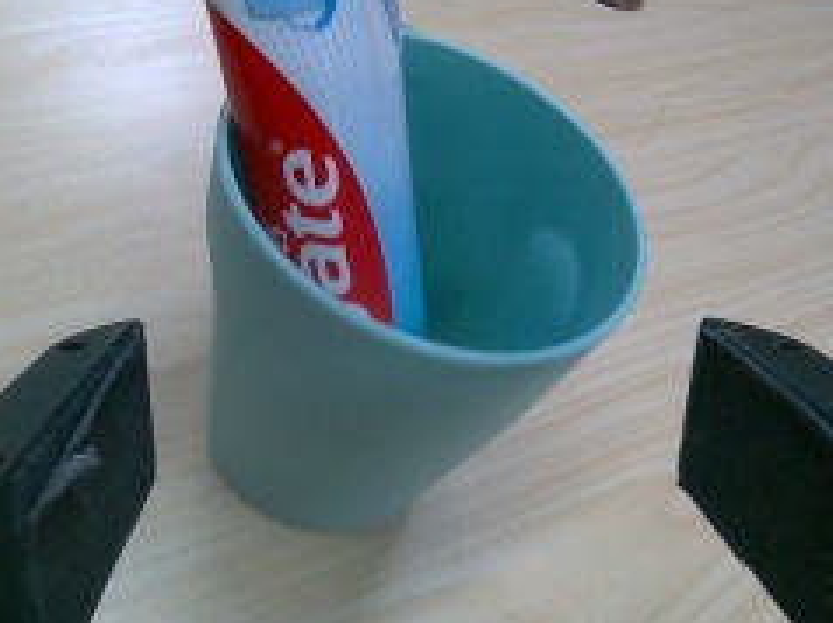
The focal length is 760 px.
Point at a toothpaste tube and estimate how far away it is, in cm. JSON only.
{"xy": [330, 124], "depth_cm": 12.9}
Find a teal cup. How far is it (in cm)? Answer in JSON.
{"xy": [397, 372], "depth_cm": 12.6}
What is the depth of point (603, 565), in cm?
22.2
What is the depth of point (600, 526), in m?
0.228
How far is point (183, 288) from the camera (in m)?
0.238
